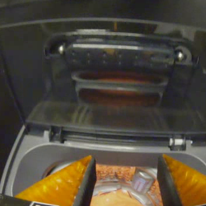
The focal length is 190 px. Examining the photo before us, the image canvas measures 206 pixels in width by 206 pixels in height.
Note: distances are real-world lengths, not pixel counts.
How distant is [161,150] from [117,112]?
0.112 m

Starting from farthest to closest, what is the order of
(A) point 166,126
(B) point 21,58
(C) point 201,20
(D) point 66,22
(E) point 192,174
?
(C) point 201,20 → (A) point 166,126 → (B) point 21,58 → (D) point 66,22 → (E) point 192,174

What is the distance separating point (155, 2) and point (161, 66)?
0.409 metres

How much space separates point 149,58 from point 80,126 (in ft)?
0.556

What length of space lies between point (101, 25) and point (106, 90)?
0.331 feet

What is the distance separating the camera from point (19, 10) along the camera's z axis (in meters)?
0.517

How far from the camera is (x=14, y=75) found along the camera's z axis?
0.845 ft

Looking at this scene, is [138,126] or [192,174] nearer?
[192,174]

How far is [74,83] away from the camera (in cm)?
25.5

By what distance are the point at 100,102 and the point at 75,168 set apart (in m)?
0.148

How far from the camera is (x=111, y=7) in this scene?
50.9 cm

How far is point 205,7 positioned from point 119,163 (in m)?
0.559

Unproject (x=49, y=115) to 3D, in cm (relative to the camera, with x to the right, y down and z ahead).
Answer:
(-9.0, 2.6, 30.5)

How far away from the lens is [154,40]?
19.6cm

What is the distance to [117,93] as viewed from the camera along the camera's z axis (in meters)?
0.256

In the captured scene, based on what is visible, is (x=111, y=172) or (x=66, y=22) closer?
(x=66, y=22)

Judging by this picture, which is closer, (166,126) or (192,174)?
(192,174)

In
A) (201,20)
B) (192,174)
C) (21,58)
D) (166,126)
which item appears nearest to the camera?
(192,174)

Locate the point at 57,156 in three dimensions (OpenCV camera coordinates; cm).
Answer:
(-8.6, 11.3, 32.9)

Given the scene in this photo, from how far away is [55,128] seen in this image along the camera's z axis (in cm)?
31.9

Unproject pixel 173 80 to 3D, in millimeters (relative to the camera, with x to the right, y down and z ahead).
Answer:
(90, -33, 228)

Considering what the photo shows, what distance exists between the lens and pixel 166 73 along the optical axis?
0.729ft

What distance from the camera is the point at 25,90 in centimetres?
27.5
